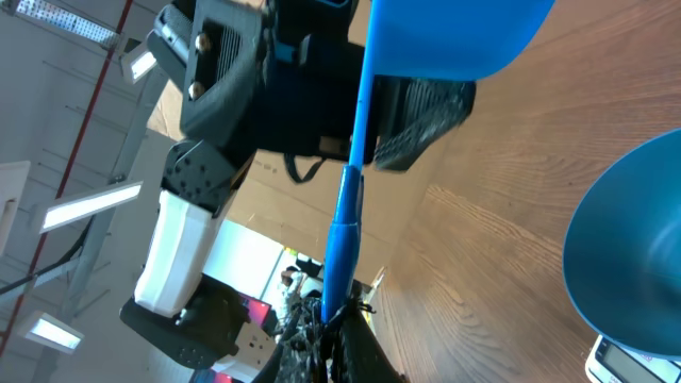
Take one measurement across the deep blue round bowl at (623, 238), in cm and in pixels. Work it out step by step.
True size ≈ 15.0 cm
Opposite edges: (621, 157), (621, 345)
Size in pixels = 345 − 157 = 188 px
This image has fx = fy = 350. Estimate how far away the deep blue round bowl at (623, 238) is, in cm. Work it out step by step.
Distance from the camera = focal length × true size / size in pixels = 350 × 15.0 / 188 = 27.9 cm
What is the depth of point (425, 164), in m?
1.03
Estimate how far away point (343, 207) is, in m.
0.09
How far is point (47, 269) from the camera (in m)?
3.62
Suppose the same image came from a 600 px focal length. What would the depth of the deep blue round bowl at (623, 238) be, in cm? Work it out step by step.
Distance from the camera = focal length × true size / size in pixels = 600 × 15.0 / 188 = 47.9 cm
